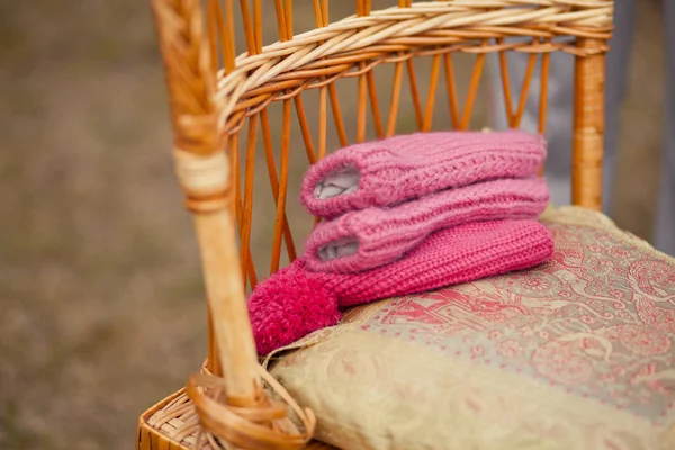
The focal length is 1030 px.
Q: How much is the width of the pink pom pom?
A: 74 mm
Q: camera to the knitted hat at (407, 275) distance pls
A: 913 mm
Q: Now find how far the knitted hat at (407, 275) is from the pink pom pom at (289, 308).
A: 109 mm
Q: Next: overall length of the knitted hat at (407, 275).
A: 273 mm
